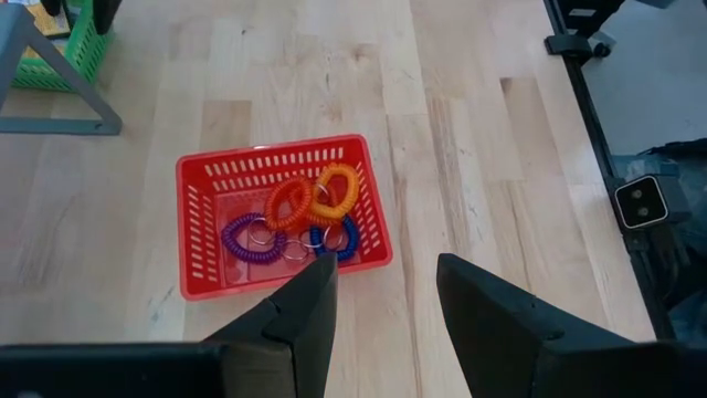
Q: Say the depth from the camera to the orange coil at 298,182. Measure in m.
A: 0.322
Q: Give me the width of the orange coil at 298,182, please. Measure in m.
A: 0.046
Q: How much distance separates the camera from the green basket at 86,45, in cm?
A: 32.9
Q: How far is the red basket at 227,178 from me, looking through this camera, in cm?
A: 31.2
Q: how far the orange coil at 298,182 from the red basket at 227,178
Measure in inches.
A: 2.4
